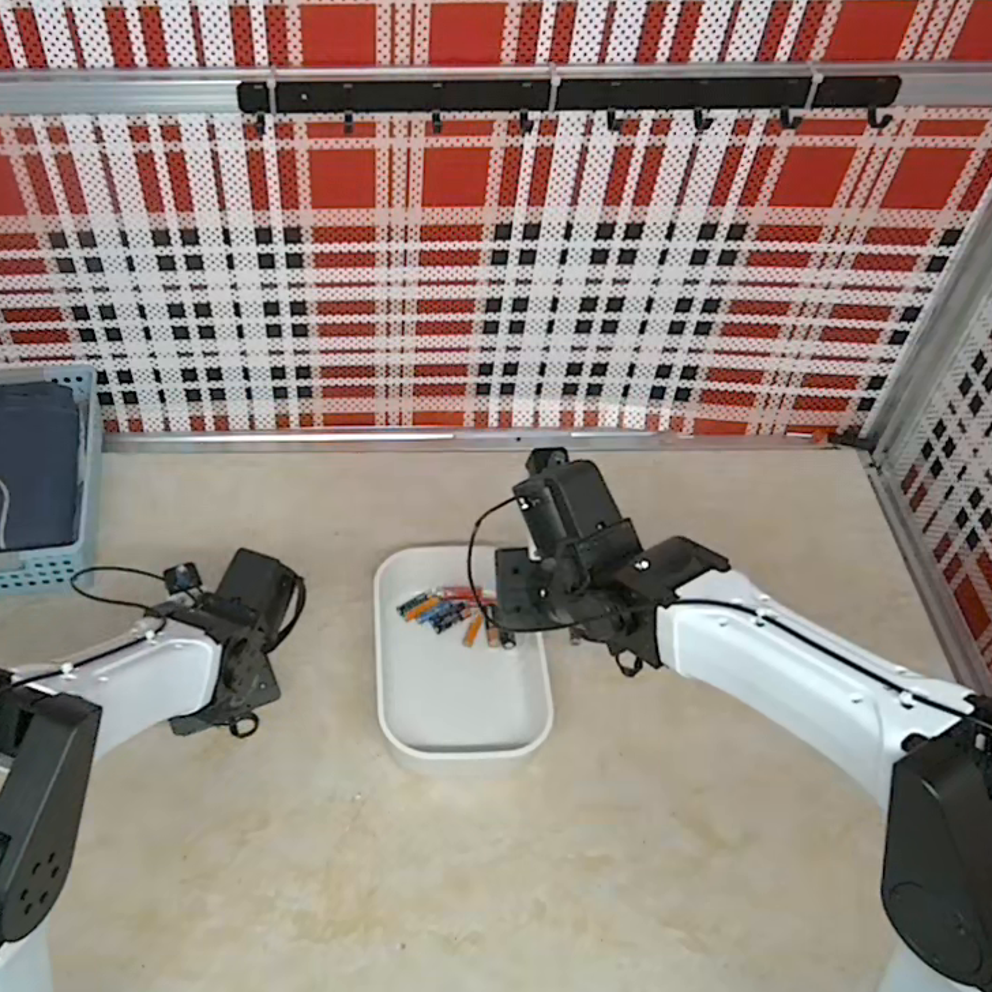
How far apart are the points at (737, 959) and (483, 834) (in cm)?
23.6
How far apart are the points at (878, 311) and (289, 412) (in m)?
0.70
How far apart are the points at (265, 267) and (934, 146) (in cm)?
68.6
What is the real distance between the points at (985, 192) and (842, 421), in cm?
31.4
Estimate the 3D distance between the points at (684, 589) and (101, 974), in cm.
58.1
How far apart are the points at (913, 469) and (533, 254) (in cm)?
55.6
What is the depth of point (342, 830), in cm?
92.0
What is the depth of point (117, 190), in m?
1.02
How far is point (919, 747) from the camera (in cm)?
49.0
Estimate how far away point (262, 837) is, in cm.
91.7
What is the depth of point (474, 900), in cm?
88.3
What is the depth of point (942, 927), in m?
0.49
